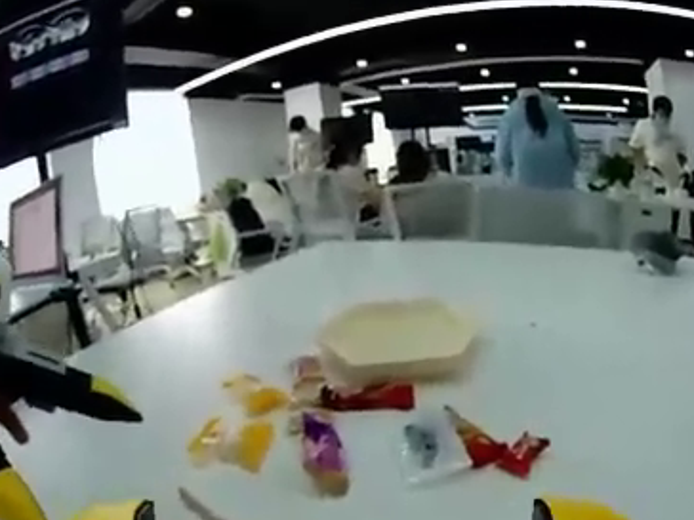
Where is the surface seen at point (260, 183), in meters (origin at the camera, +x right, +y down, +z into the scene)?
(-0.789, -0.713, 3.613)

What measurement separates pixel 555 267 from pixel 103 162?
5159 mm

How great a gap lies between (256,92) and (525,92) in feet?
17.779

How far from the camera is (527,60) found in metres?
4.914

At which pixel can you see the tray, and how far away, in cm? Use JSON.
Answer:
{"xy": [393, 338], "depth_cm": 53.0}

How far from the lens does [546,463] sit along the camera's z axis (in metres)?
0.269

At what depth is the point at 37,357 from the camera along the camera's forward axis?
0.222 m

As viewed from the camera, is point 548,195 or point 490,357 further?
point 548,195

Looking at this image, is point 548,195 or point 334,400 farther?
point 548,195

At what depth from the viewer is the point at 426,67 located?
5.501 meters

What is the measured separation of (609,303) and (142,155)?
5.505m

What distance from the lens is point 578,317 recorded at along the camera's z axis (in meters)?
0.545

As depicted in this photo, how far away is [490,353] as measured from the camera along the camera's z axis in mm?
474

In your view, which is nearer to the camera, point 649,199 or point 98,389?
point 98,389

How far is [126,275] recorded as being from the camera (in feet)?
8.631

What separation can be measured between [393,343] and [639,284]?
54.5 centimetres

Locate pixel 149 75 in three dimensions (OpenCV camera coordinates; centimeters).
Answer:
(-261.1, -258.9, 458.1)

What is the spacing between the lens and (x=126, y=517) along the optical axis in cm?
7.7
